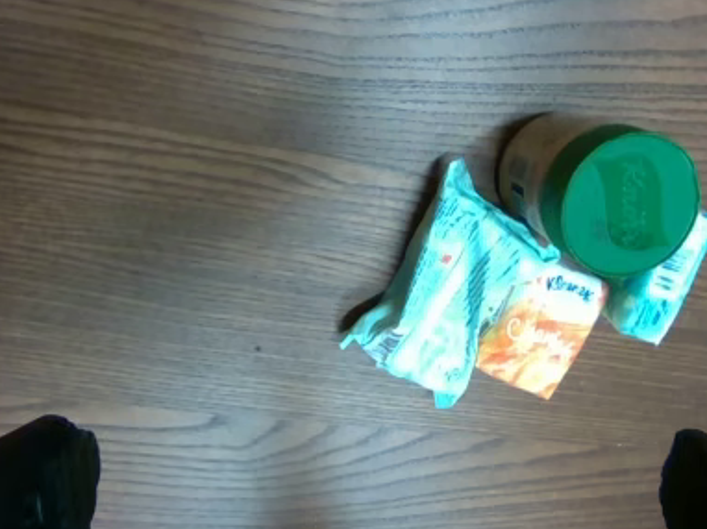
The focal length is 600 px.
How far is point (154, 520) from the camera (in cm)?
37.2
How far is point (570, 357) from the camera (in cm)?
34.3
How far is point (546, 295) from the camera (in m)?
0.33
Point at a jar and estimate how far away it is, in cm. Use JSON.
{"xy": [600, 185], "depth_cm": 25.4}
